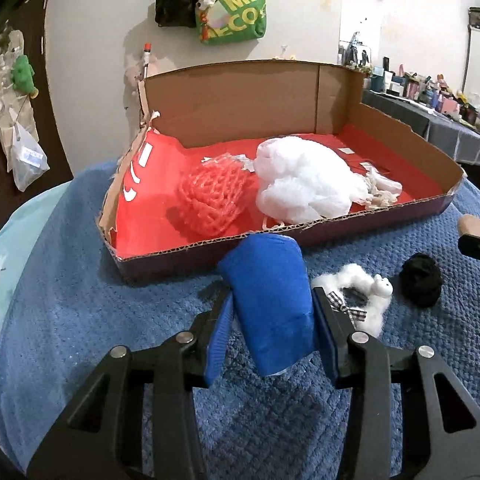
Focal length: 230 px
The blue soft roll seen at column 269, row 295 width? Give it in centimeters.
3.8 centimeters.

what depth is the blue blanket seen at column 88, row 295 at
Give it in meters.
0.144 meters.

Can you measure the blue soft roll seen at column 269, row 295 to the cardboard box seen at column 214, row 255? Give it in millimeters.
64 millimeters.

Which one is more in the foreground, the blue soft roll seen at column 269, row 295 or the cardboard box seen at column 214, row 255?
The blue soft roll.

